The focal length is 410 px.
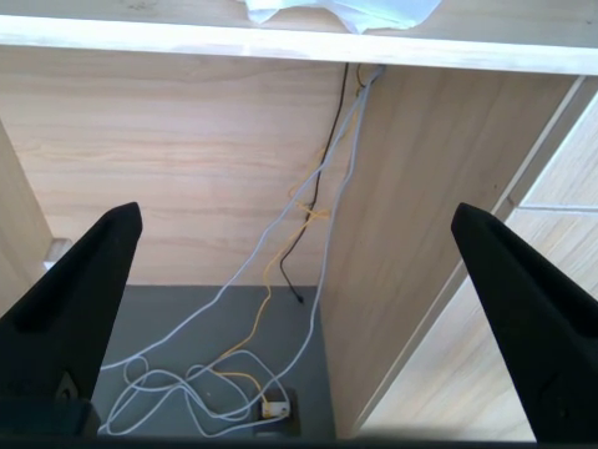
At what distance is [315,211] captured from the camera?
1.075m

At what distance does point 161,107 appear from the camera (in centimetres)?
85.6

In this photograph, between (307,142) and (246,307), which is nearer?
(307,142)

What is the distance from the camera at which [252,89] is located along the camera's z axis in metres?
0.844

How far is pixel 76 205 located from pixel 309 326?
2.328 ft

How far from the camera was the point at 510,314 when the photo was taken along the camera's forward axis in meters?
0.109

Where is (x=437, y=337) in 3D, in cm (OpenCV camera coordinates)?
(18.7, 15.3, 57.5)

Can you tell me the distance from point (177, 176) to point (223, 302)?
0.438 metres

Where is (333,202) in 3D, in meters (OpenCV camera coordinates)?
(0.087, -0.052, 1.062)

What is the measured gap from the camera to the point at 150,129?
889mm

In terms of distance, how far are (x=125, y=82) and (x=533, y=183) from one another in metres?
0.739

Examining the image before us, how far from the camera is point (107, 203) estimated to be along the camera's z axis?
1029 mm

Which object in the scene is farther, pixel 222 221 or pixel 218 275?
pixel 218 275

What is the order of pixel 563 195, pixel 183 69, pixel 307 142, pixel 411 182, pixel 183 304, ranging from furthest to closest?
1. pixel 183 304
2. pixel 307 142
3. pixel 183 69
4. pixel 411 182
5. pixel 563 195

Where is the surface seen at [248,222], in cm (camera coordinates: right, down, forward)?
(-13.1, -0.2, 110.0)

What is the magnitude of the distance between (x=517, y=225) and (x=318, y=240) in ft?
2.516

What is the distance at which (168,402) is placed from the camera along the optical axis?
104.9 centimetres

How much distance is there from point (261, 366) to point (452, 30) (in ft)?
3.319

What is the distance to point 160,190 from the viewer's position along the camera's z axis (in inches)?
39.57

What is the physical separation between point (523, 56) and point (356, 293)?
0.674 metres

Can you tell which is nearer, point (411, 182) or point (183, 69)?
point (411, 182)

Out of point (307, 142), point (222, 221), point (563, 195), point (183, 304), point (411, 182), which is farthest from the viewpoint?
point (183, 304)

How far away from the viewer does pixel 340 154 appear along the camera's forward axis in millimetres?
947
